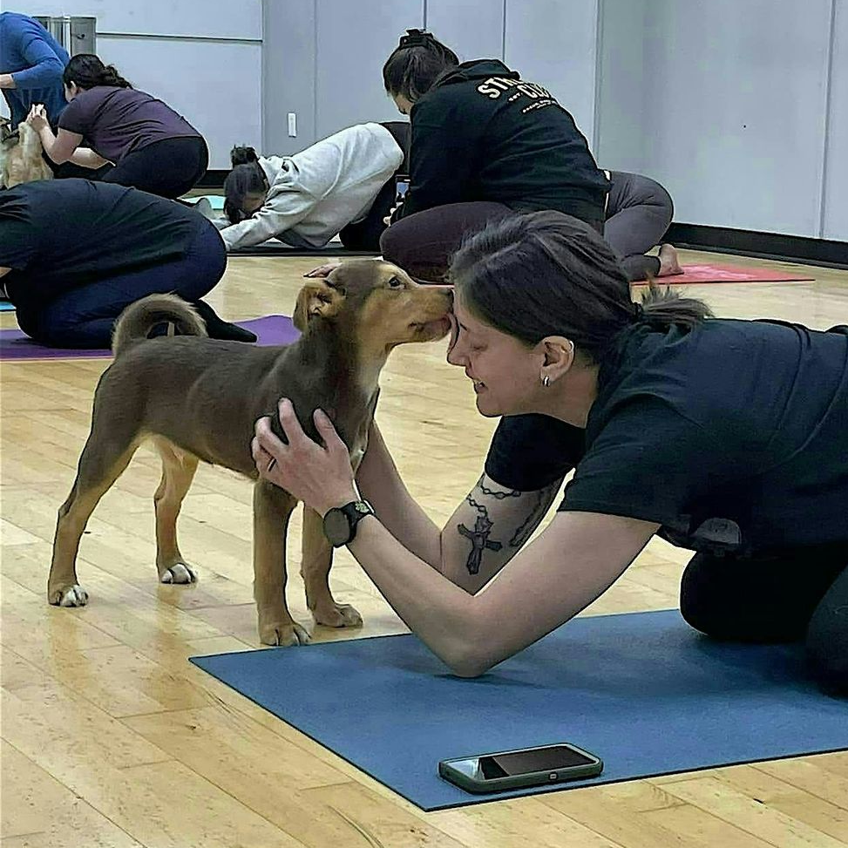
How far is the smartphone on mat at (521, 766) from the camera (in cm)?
233.6
